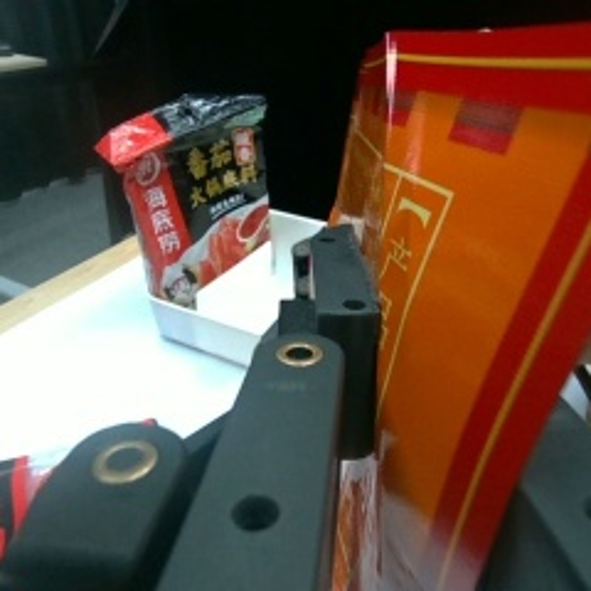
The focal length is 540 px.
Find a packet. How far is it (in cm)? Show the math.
Location: (185, 151)
Endpoints: (172, 103), (233, 264)
Size in the image = sqrt((233 - 172)**2 + (264 - 103)**2) = 172 px
Physical size ~ 15.1 cm
Distance = focal length * physical size / size in the image = 540 * 15.1 / 172 = 47.4 cm
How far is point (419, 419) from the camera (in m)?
0.074
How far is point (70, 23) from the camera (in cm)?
217.6
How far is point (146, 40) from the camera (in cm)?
121.0
